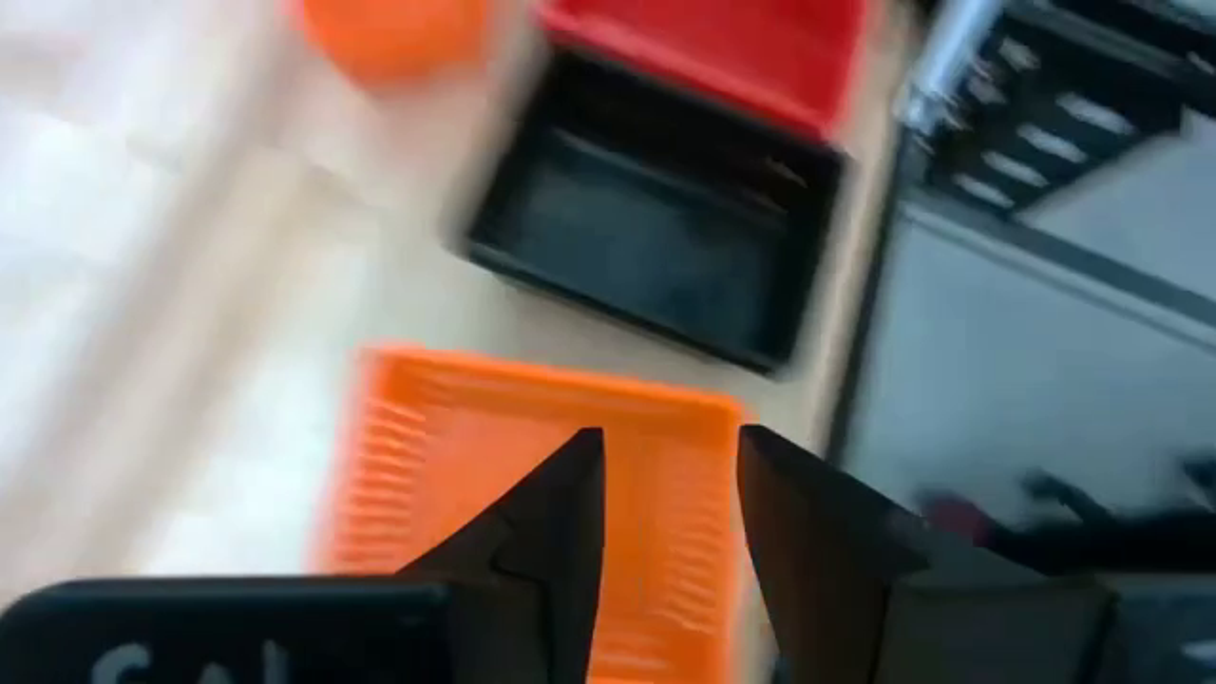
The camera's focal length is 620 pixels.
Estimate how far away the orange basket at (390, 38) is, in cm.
36.0
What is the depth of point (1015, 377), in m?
1.302
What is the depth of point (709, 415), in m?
0.259
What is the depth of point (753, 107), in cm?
28.0
